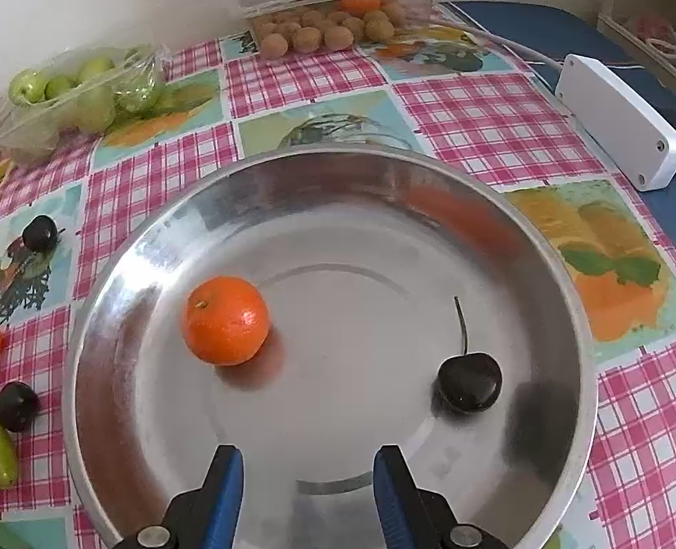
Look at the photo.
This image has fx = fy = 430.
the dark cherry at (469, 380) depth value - 6.4 inches
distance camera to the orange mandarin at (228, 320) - 6.9 inches
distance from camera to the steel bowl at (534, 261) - 7.2 inches
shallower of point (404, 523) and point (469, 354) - point (404, 523)
